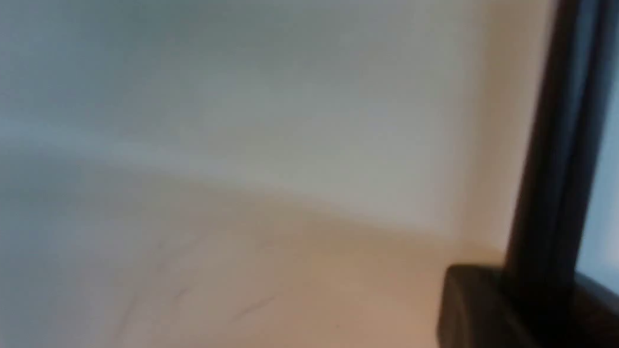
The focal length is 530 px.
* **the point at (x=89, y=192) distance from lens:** 10.9 cm
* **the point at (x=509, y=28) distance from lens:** 10.2 cm
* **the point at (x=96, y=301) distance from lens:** 11.8 cm
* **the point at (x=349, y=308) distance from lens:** 12.4 cm
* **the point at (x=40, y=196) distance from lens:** 10.8 cm
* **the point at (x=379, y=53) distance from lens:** 10.3 cm
